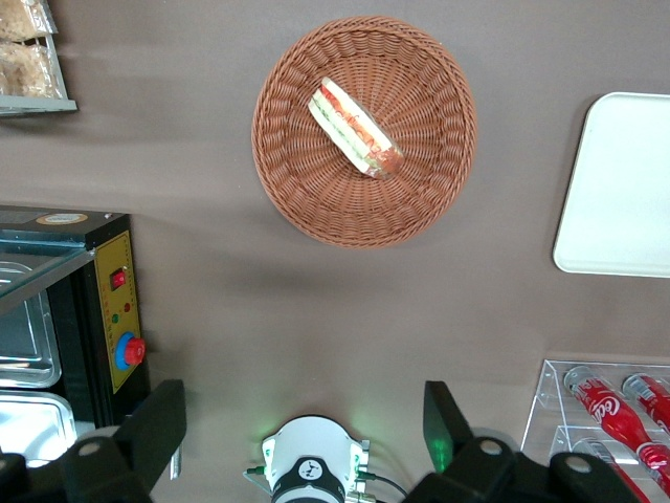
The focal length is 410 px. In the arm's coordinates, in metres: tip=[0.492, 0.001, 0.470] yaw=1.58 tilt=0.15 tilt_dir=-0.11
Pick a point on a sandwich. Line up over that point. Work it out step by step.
Sandwich: at (356, 128)
Where the gripper would land: (332, 197)
Gap right in the picture ≈ 0.031 m
Gap up in the picture ≈ 0.098 m
Picture right, in the arm's axes = (cos(yaw), sin(yaw)) = (cos(1.58), sin(1.58)) = (-0.009, 1.000)
Picture up, in the arm's axes = (-sin(yaw), cos(yaw)) = (-1.000, -0.009)
Move = gap right × picture right + gap up × picture up = 0.031 × (-0.009, 1.000) + 0.098 × (-1.000, -0.009) = (-0.098, 0.030) m
Goal = tip + move = (0.492, 0.001) + (-0.098, 0.030) = (0.394, 0.031) m
Distance to move = √((-0.098)² + 0.030²) = 0.102 m
Lined up already (within 0.02 m)? 0.102 ≥ 0.02, so no
